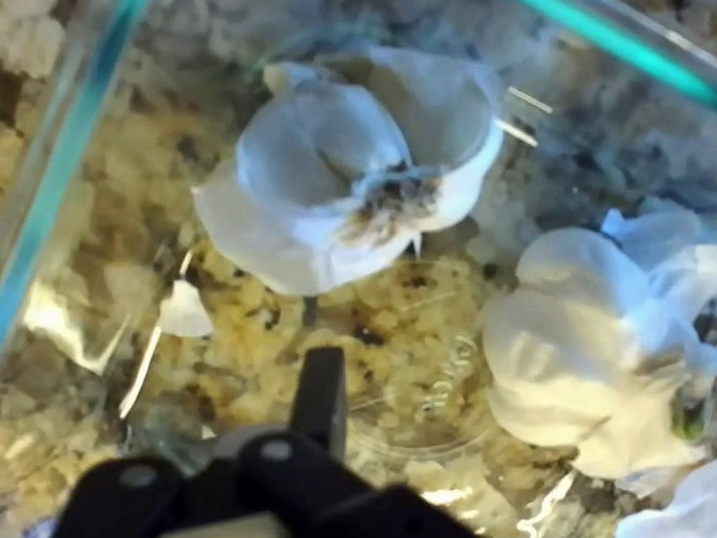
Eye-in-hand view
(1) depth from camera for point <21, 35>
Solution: 7.1 in.
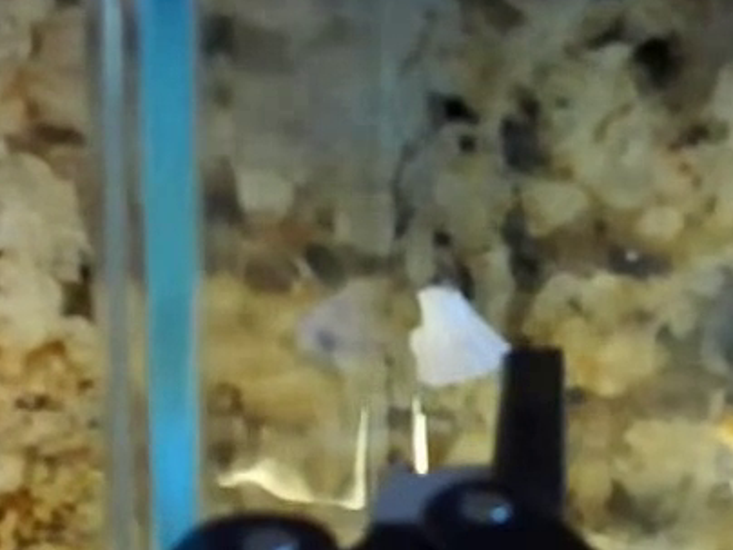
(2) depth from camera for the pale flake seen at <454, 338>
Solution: 7.0 in.
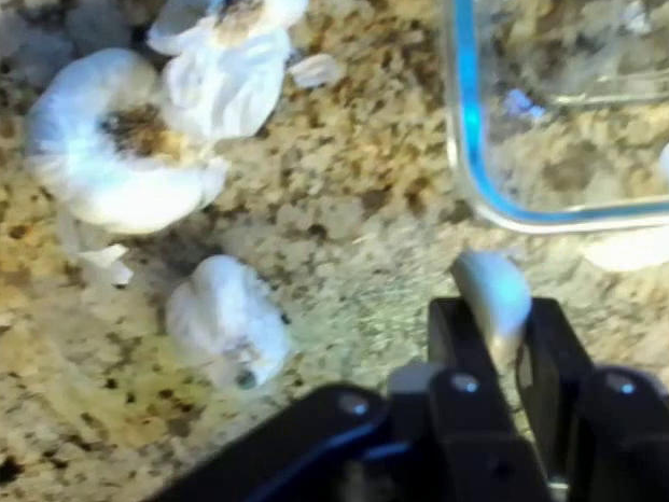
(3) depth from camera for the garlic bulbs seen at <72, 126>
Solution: 10.1 in.
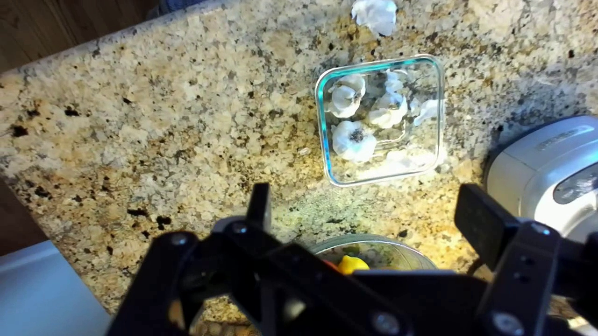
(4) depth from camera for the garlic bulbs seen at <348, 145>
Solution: 18.7 in.
